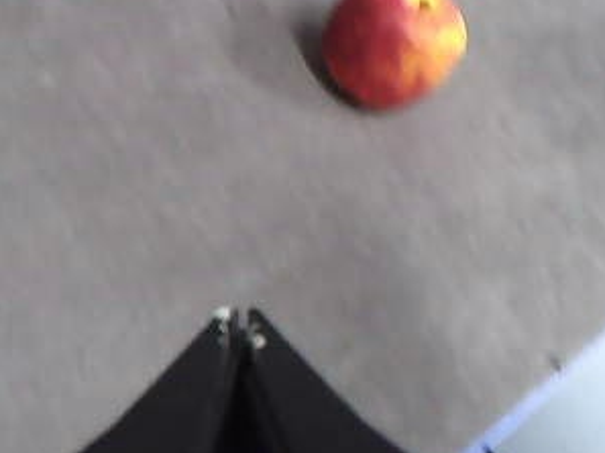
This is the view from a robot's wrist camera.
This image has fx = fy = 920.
Input: Depth to the spot at <528, 23>, please.
[A] 64.0 centimeters
[B] 32.8 centimeters
Output: A
Input: depth check: the spot at <506, 198> vs the spot at <548, 15>, which is farther
[A] the spot at <548, 15>
[B] the spot at <506, 198>
Output: A
Input: how far away is the spot at <339, 366> from the camera in this shot
[A] 90.2 centimeters
[B] 60.0 centimeters
[C] 135.4 centimeters
[D] 40.0 centimeters
Output: D
Input: Find the depth of the spot at <261, 86>.
[A] 47.4 centimeters
[B] 30.1 centimeters
[C] 117.4 centimeters
[D] 74.6 centimeters
Output: A
Input: Range to the spot at <304, 139>?
[A] 15.8 centimeters
[B] 46.8 centimeters
[C] 27.2 centimeters
[D] 9.2 centimeters
Output: B
Input: How far is the spot at <522, 349> from me, looking through this camera?
[A] 46.0 centimeters
[B] 31.6 centimeters
Output: A
Input: Give the 3D distance separating the spot at <304, 139> and the spot at <528, 23>.
[A] 13.9 centimeters
[B] 44.8 centimeters
[C] 7.8 centimeters
[D] 25.0 centimeters
Output: D
